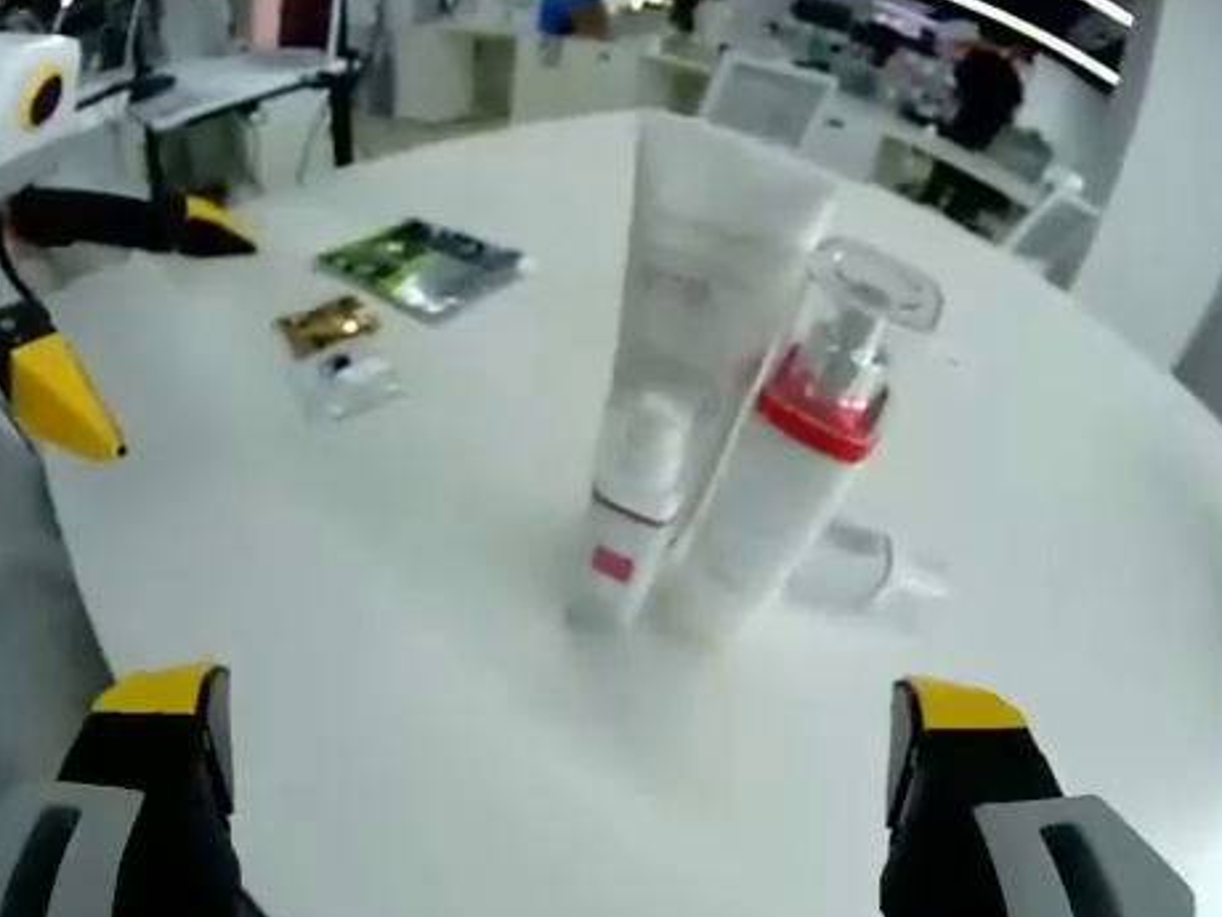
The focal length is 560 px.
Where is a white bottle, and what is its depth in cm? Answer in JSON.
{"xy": [644, 447], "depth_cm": 15.8}
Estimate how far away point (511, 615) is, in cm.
23.1
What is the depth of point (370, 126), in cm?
318.2
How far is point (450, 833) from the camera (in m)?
0.16
